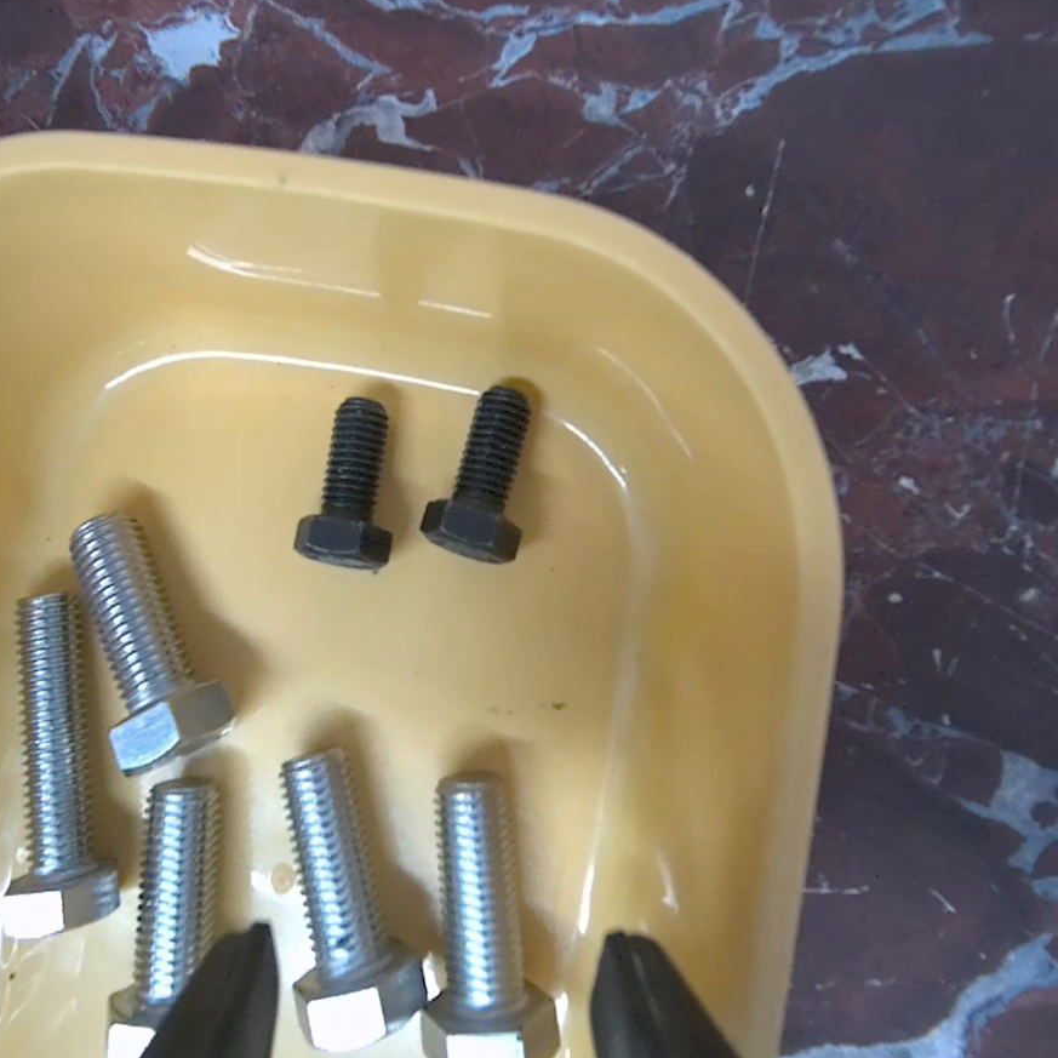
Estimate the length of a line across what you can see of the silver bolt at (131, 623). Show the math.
Real size ≈ 5.1 cm
Opposite edges: (91, 519), (182, 754)
Size in pixels = √((182 − 91)² + (754 − 519)²) = 252 px
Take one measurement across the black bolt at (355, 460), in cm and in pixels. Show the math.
Real size ≈ 3.3 cm
Opposite edges: (339, 565), (366, 398)
Size in pixels = √((366 − 339)² + (565 − 398)²) = 169 px
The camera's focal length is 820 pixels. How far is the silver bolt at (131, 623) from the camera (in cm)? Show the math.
Depth = focal length × real size ÷ size in pixels = 820 × 5.1 ÷ 252 = 16.6 cm
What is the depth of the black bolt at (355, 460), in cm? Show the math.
Depth = focal length × real size ÷ size in pixels = 820 × 3.3 ÷ 169 = 16.0 cm
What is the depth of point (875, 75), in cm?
17.4
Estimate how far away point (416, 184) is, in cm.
11.6
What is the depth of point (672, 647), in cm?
16.0
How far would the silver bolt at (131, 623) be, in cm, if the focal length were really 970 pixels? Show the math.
Depth = focal length × real size ÷ size in pixels = 970 × 5.1 ÷ 252 = 19.6 cm
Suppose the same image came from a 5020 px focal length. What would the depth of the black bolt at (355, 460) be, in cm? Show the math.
Depth = focal length × real size ÷ size in pixels = 5020 × 3.3 ÷ 169 = 98.0 cm
